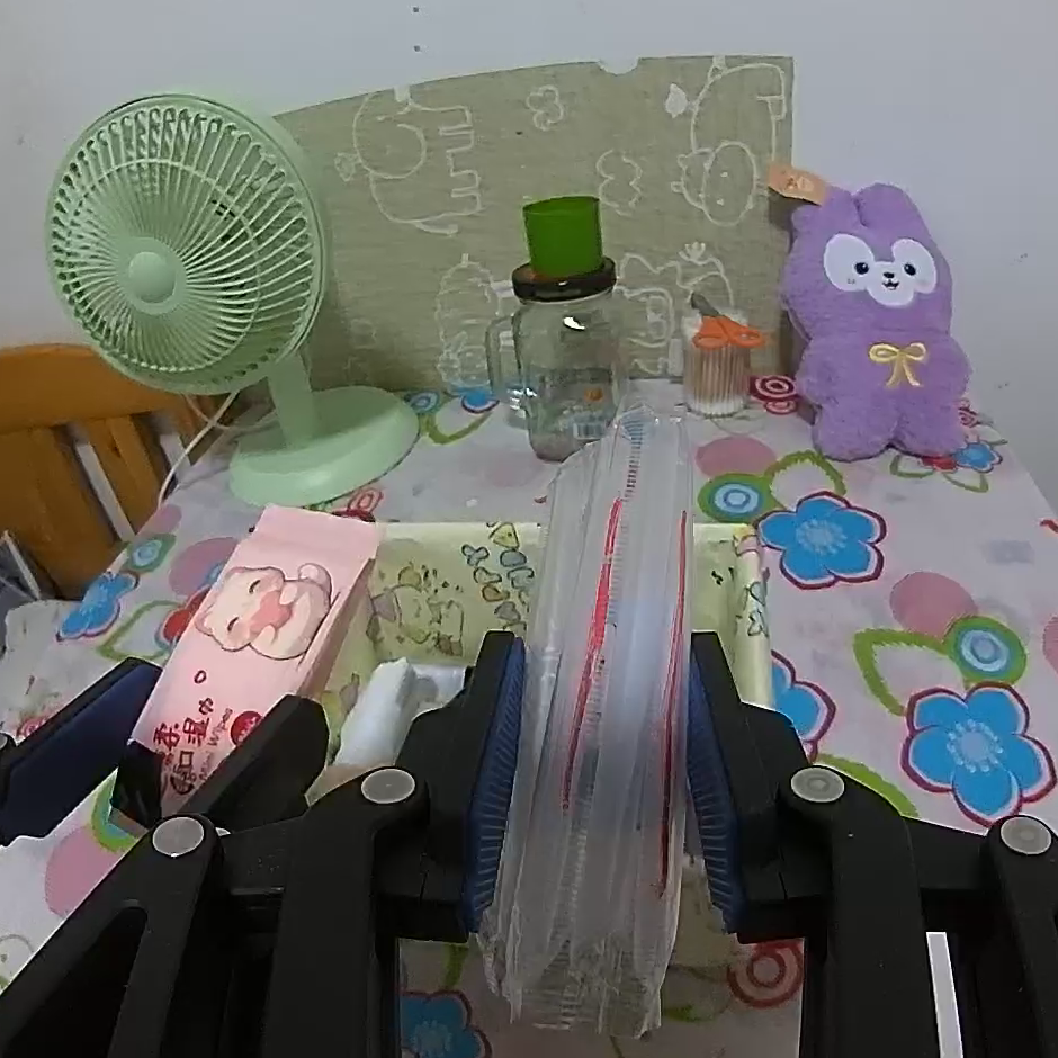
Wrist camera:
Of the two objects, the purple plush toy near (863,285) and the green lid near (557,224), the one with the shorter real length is the green lid.
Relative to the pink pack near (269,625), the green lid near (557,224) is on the right in the image.
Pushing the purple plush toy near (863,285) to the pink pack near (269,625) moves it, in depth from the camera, closer
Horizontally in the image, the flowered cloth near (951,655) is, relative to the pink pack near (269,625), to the right.
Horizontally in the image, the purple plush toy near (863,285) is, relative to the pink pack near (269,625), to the right.
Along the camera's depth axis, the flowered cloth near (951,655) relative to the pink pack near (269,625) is farther.
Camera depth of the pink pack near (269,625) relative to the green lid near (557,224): closer.
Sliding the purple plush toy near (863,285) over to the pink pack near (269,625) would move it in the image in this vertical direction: down.
